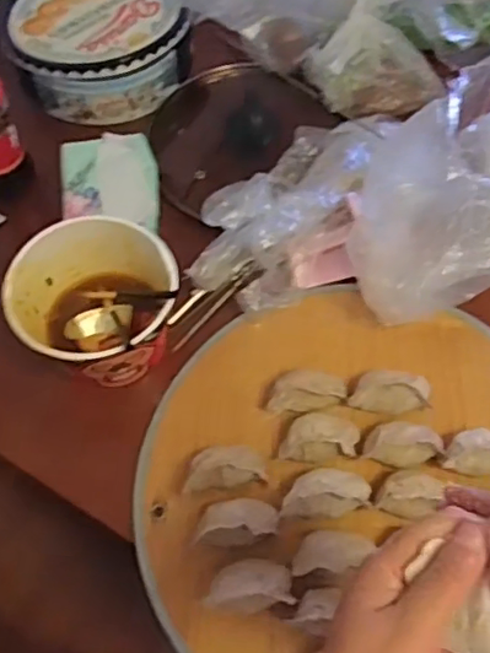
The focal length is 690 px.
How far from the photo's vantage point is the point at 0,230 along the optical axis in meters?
0.764

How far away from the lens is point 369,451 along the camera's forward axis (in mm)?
612

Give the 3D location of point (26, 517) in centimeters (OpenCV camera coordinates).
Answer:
(-27.9, 24.3, 89.4)

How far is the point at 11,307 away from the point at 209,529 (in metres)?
0.256

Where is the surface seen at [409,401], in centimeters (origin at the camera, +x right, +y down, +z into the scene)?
(15.0, 6.9, 63.4)

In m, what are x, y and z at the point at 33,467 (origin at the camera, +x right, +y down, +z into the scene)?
(-0.200, 0.133, 0.664)

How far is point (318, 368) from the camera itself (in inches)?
26.55

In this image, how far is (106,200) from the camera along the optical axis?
69.6 cm

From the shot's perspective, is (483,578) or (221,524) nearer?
(483,578)

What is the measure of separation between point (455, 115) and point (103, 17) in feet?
1.472

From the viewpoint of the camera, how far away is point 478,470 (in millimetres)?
609

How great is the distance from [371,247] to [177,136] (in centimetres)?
33.8

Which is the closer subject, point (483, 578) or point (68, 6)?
point (483, 578)

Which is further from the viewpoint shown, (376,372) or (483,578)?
(376,372)

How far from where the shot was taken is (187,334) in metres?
0.705

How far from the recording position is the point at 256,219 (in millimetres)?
665

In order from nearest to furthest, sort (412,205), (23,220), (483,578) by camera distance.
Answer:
(483,578) < (412,205) < (23,220)

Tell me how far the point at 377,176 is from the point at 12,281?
1.134 feet

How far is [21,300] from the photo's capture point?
2.083 feet

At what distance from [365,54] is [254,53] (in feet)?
0.419

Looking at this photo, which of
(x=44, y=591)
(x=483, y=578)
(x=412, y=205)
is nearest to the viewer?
(x=483, y=578)

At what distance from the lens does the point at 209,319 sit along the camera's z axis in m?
0.709

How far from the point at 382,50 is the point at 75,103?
0.361 meters
